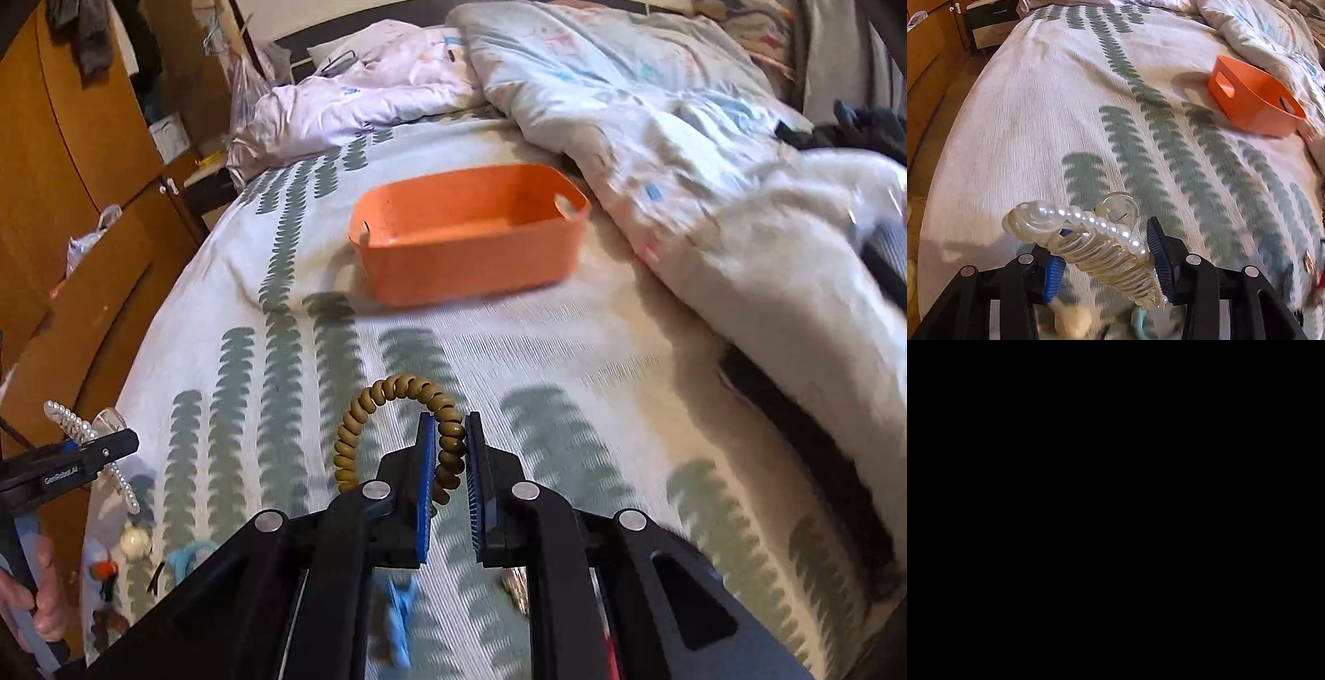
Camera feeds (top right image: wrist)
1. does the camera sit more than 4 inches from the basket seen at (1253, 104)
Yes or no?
Yes.
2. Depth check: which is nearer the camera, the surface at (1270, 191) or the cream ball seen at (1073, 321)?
The cream ball seen at (1073, 321), it seems.
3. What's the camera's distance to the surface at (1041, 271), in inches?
Looks like 2.7 inches.
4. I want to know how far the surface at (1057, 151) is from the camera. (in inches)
Close to 9.0 inches.
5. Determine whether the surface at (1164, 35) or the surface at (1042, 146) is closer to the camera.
It looks like the surface at (1042, 146) is nearer.
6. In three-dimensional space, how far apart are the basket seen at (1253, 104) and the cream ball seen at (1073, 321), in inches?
~13.0 inches
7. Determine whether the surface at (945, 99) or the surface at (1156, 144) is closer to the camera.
The surface at (1156, 144) is closest.
